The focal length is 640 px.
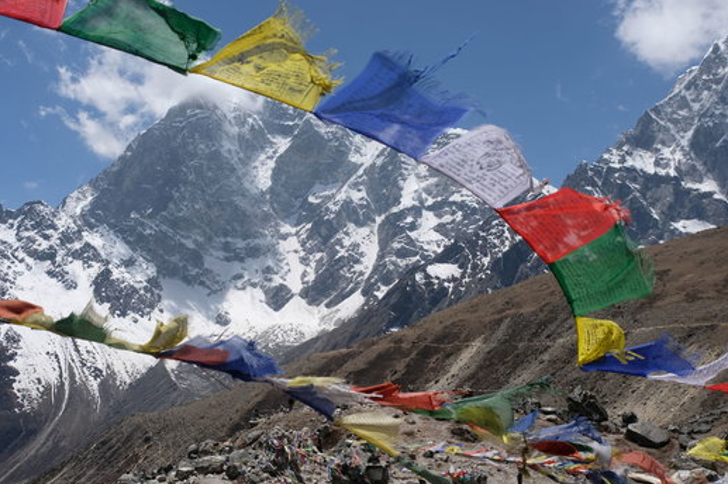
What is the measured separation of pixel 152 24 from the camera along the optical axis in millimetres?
5222

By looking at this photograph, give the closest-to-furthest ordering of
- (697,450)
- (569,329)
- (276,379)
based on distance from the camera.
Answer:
(276,379) < (697,450) < (569,329)

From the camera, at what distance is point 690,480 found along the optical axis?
8.45 meters

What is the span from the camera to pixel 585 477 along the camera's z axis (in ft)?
29.4

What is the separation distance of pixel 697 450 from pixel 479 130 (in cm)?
665

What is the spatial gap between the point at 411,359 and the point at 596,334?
60003mm

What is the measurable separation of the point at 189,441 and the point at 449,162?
190 feet

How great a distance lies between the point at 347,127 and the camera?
5.52 meters

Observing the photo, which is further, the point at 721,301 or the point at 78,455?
the point at 78,455

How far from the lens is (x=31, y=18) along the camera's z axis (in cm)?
489

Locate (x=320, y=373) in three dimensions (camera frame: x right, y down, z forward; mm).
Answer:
(-5216, 15631, 75021)

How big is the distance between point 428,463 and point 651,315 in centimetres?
3457

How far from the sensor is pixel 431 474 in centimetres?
694

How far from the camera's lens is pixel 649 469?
7.82m

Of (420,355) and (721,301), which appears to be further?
(420,355)

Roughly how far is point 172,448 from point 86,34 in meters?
60.4

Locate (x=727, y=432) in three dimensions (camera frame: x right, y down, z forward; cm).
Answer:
(1383, 730, 2512)

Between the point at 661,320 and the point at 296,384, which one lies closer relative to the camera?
the point at 296,384

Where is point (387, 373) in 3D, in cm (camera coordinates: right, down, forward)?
(239, 1338, 6467)

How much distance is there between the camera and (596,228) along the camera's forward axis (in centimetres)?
692

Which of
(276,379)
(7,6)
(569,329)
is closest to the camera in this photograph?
(7,6)

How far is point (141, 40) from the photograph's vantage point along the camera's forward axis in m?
5.18

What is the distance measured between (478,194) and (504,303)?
67247 millimetres
